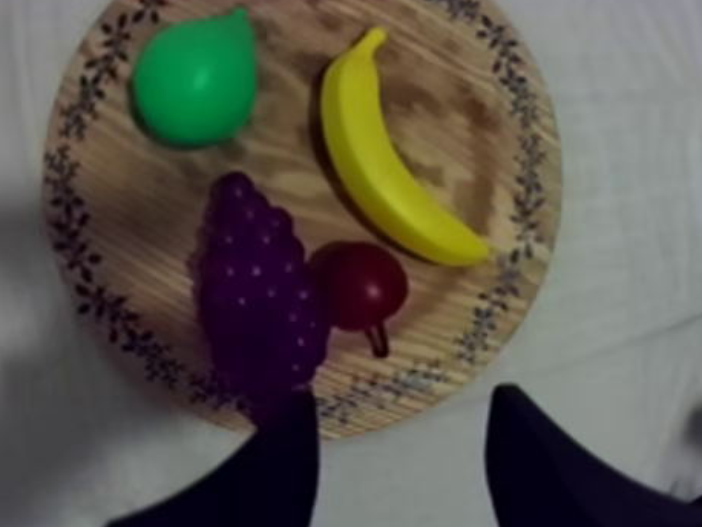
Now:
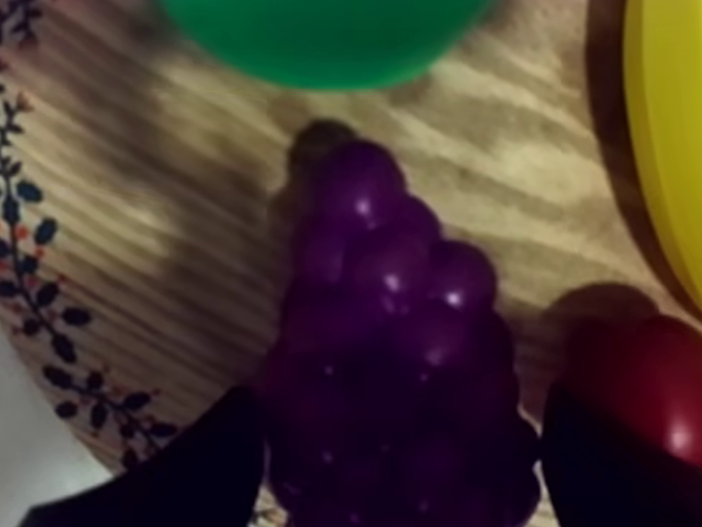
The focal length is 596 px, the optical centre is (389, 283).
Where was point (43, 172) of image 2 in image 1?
[85, 193]
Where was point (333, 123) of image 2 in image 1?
[205, 171]
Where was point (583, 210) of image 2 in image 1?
[319, 199]
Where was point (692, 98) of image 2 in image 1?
[339, 131]
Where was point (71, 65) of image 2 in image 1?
[99, 148]
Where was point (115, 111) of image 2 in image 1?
[117, 168]
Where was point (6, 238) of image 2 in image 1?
[65, 222]
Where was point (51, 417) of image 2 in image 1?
[70, 327]
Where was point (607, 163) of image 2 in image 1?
[326, 176]
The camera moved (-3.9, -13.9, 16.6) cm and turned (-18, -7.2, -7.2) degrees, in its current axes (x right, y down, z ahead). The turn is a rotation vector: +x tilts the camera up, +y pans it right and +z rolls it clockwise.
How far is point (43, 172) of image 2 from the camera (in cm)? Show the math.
Match in image 1: (85, 193)
Lens distortion: too large to triangulate
Depth by eye ≈ 12.6 cm
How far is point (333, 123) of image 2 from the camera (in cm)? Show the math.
Match in image 1: (205, 171)
Lens distortion: too large to triangulate
Depth by eye ≈ 13.8 cm
